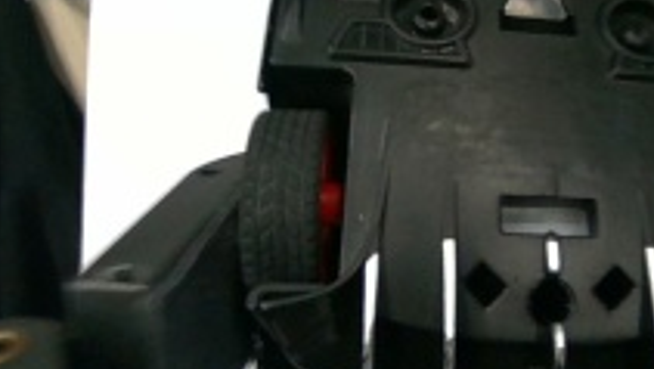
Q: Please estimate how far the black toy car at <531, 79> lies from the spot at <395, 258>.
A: 2.5 cm
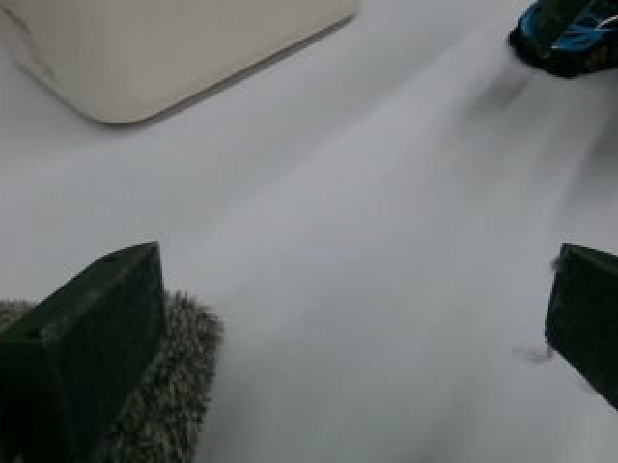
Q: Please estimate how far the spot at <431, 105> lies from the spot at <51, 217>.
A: 22.9 cm
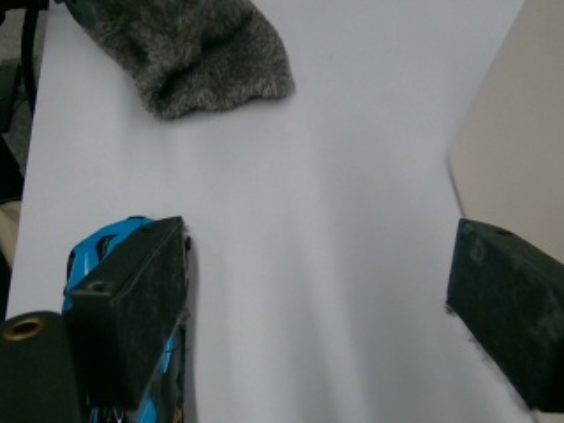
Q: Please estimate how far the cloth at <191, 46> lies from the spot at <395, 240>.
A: 20.9 cm
